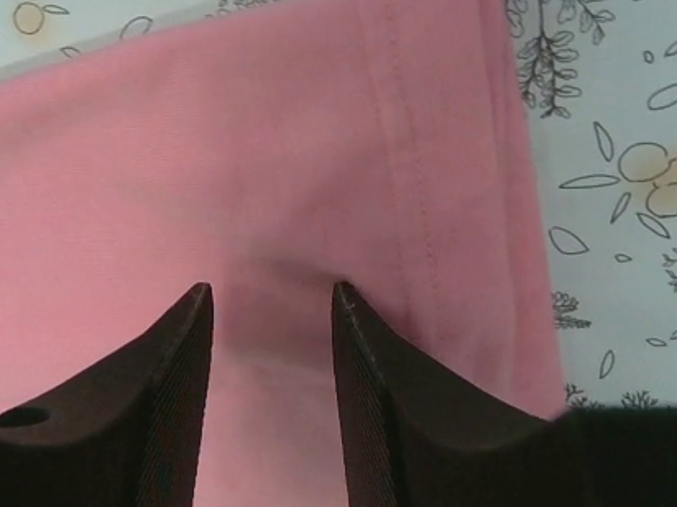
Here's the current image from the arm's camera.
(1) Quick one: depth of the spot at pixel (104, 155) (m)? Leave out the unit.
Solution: 0.157
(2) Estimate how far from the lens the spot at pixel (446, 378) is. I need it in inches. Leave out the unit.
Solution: 3.7
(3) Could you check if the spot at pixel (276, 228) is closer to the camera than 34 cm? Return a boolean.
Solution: True
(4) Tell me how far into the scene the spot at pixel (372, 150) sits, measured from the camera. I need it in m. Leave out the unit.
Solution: 0.147
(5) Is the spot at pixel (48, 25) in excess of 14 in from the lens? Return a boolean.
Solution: False
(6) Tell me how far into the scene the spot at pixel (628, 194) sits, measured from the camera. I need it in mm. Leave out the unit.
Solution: 142
